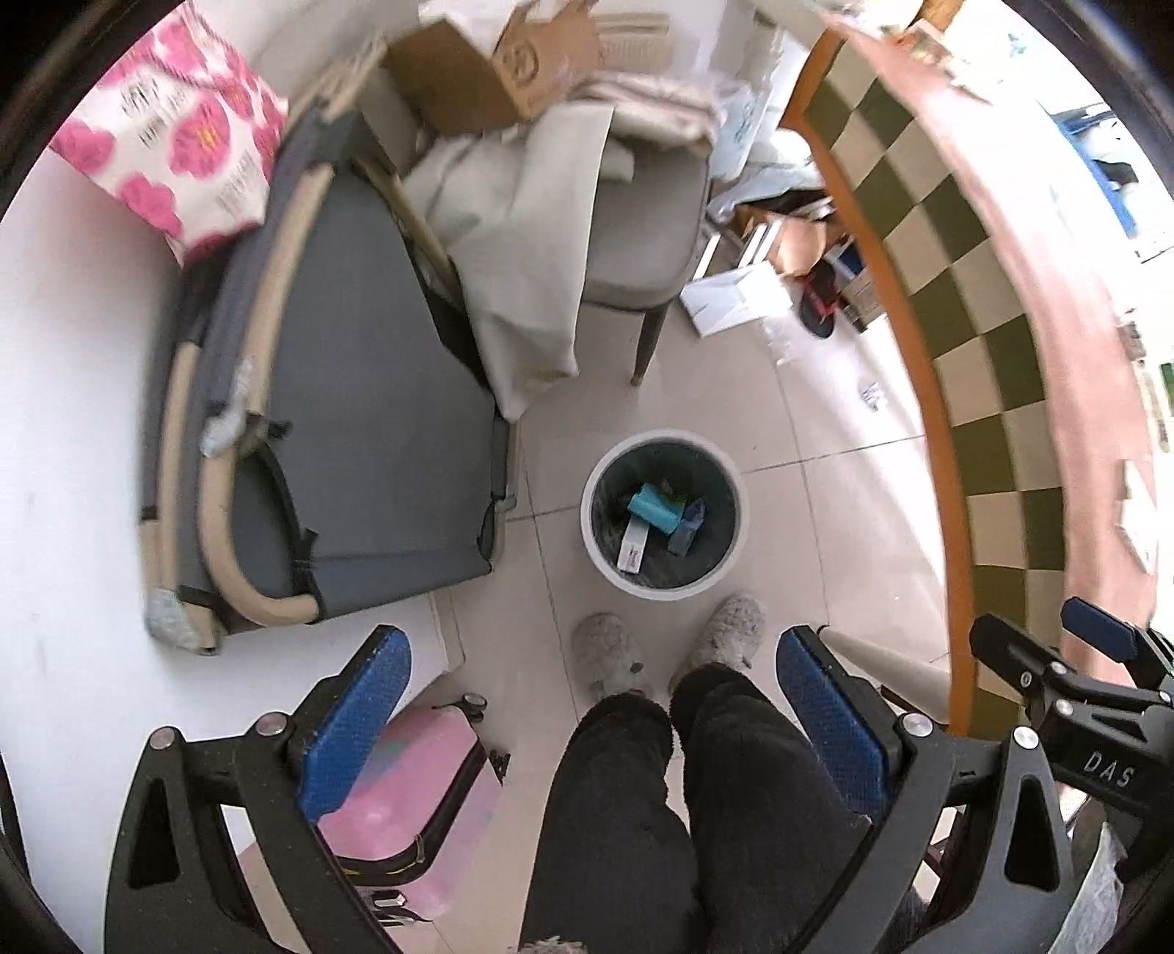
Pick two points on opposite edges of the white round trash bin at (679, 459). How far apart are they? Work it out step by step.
Real size ≈ 25.0 cm
Edge pixels: (664, 430), (664, 601)
Size in the image = 601 - 430 = 171 px
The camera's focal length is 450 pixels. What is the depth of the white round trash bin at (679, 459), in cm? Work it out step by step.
Depth = focal length * real size / size in the image = 450 * 25.0 / 171 = 65.8 cm
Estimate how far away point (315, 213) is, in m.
0.244
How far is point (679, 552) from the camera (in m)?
0.754
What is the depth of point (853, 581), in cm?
87.7
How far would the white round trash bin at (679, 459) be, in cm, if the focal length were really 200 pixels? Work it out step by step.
Depth = focal length * real size / size in the image = 200 * 25.0 / 171 = 29.2 cm
